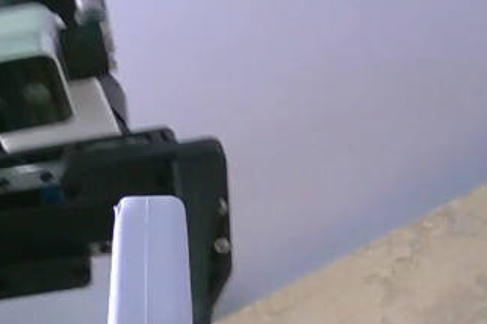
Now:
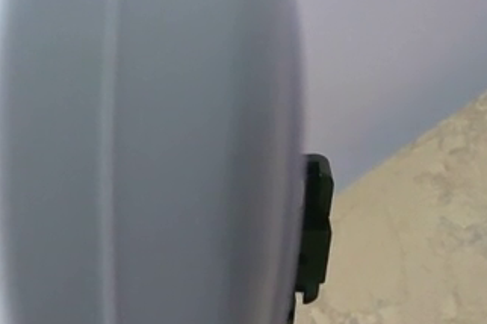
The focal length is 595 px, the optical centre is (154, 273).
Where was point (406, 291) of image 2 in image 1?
out of view
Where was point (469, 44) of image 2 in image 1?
[422, 167]
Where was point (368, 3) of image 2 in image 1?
[340, 120]
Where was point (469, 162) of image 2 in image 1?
[412, 271]
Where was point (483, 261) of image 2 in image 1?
out of view
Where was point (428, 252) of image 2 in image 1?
out of view
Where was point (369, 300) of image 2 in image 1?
out of view
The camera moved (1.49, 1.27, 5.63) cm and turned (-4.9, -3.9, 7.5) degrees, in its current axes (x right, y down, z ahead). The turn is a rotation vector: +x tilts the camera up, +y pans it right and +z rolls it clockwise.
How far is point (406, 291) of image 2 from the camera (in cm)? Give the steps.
Same point in image 1: out of view, so can't triangulate
Depth ≈ 55.4 cm
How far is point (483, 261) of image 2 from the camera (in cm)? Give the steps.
Same point in image 1: out of view, so can't triangulate
Depth ≈ 51.1 cm
